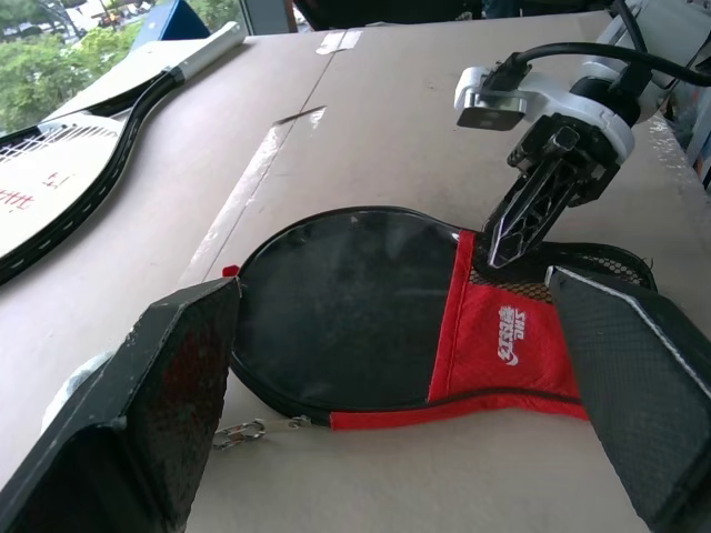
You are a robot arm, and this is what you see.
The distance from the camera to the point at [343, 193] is 39.0 centimeters.
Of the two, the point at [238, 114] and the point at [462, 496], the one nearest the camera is the point at [462, 496].
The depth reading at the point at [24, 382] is 28.7 centimeters.
